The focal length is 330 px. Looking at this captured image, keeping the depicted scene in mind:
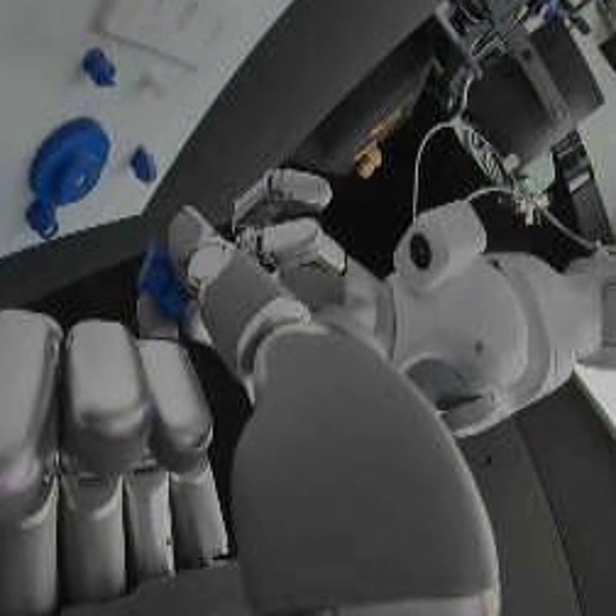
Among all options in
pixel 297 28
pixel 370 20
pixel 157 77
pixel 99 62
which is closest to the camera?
pixel 99 62

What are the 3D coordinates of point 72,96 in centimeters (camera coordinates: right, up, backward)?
(-12.9, 10.7, -14.9)

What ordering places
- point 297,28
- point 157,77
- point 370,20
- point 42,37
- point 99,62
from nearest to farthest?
1. point 42,37
2. point 99,62
3. point 157,77
4. point 297,28
5. point 370,20

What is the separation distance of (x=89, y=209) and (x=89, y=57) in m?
0.144

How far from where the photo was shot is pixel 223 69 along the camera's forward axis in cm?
26.2

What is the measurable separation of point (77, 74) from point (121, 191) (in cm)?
14.7

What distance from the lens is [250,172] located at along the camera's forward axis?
58.3 cm

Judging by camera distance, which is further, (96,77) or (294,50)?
(294,50)

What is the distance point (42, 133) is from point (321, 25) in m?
0.300

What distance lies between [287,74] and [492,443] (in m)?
2.604

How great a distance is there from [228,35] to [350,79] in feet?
1.300

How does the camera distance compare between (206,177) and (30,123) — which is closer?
(30,123)

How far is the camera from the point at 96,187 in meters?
0.237

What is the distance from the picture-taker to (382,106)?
4.243 ft

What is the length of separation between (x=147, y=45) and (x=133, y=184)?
14.7cm

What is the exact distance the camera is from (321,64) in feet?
1.387

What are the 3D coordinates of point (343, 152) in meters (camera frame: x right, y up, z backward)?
(0.175, 0.564, -1.484)

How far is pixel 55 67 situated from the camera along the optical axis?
12.4 cm

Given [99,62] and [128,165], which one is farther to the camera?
[128,165]

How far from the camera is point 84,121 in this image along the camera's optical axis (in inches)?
6.59

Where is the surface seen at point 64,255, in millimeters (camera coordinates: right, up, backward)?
(-243, 52, -276)

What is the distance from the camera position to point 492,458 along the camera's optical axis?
2195 millimetres

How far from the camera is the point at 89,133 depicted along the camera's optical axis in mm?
170
